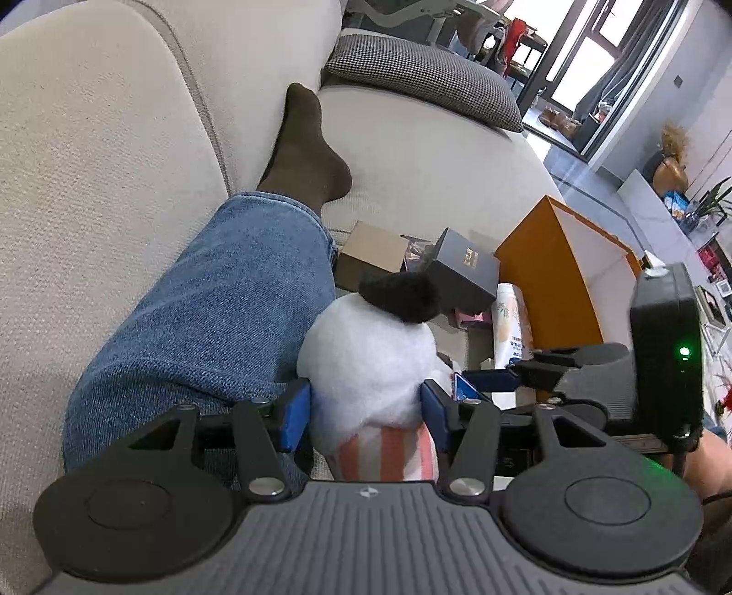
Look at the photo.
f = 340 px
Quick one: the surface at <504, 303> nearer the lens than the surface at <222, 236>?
No.

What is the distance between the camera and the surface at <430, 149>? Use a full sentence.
Measured from the camera, the surface at <430, 149> is 571 millimeters away.

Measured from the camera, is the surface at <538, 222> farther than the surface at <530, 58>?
No.

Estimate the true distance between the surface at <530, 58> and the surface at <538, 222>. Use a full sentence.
The segment joining the surface at <530, 58> and the surface at <538, 222> has a length of 1843 millimeters.

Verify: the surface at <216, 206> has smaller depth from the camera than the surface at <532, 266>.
Yes.

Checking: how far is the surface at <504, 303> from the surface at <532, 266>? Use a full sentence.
The actual distance between the surface at <504, 303> and the surface at <532, 266> is close to 69 millimeters.

